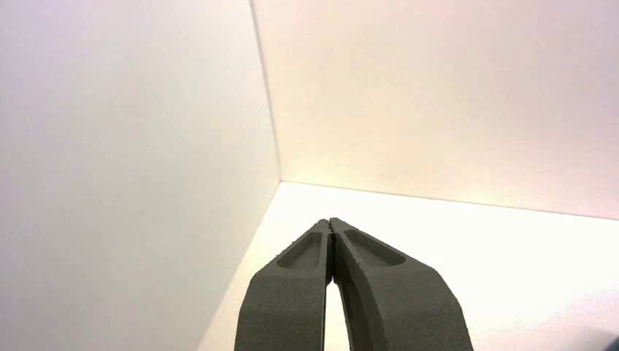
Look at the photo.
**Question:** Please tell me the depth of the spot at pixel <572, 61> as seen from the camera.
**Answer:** 46.8 cm

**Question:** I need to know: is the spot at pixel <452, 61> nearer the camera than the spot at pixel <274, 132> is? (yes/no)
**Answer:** yes

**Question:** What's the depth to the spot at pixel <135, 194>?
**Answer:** 35.2 cm

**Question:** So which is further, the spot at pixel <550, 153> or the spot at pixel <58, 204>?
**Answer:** the spot at pixel <550, 153>

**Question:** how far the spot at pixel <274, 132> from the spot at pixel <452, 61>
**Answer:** 38.0 cm

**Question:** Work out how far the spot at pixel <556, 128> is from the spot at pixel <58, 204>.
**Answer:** 70.3 cm

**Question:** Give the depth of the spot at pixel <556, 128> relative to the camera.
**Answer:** 53.8 cm

